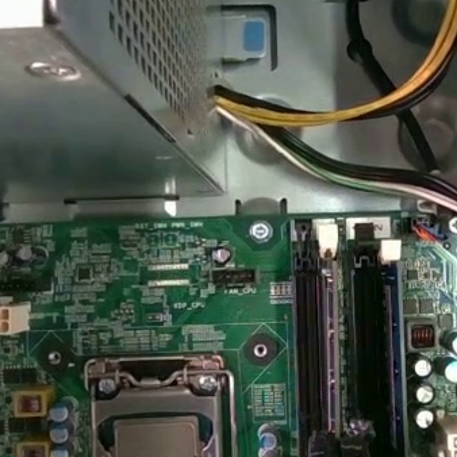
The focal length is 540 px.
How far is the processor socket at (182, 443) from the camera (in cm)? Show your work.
Physical size ≈ 5.0 cm
Edges: (92, 449), (234, 440)
Size in pixels = sqrt((234 - 92)^2 + (449 - 440)^2) = 142 px
Distance from the camera = focal length * physical size / size in pixels = 540 * 5.0 / 142 = 19.0 cm
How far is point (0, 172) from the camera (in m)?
0.14
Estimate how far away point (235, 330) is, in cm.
19.6
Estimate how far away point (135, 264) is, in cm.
19.6
